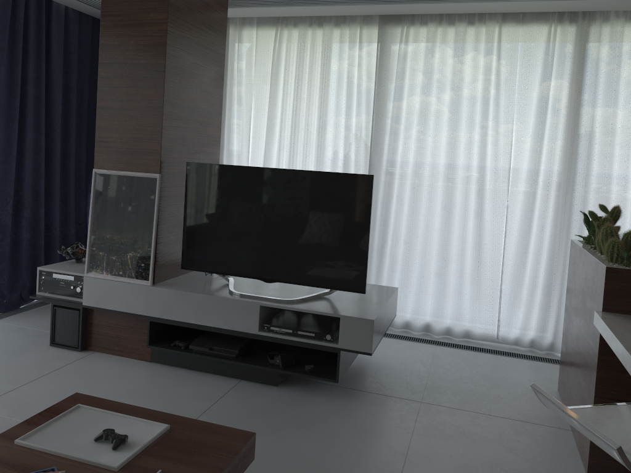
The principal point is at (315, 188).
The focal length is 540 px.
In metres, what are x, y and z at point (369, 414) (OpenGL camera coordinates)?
(0.29, -1.23, -2.94)

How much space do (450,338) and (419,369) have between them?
821 mm

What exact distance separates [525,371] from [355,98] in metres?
2.45

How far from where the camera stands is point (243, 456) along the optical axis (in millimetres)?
1901

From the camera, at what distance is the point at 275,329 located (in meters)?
3.16

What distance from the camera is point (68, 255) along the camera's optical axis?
3900mm

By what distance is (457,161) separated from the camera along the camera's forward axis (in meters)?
4.32

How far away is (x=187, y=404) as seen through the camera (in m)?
2.93

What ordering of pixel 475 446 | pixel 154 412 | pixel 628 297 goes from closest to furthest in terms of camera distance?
1. pixel 154 412
2. pixel 628 297
3. pixel 475 446

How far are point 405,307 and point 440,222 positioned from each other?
0.75m

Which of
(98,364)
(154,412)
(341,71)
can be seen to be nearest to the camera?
(154,412)

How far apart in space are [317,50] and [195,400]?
298cm

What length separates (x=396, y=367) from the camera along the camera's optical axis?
366cm

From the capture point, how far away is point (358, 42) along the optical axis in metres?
4.51

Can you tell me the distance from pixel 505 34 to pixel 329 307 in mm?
2535

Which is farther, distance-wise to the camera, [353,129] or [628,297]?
[353,129]

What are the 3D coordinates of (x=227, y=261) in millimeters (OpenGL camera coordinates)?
(-557, -467, -3455)

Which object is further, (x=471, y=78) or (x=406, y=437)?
(x=471, y=78)

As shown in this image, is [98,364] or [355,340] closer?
[355,340]

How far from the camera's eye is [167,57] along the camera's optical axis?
3.39m

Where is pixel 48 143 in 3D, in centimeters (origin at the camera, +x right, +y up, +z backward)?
(-231, 38, -471)

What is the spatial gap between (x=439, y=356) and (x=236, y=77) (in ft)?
9.52

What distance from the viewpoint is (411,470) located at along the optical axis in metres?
2.43
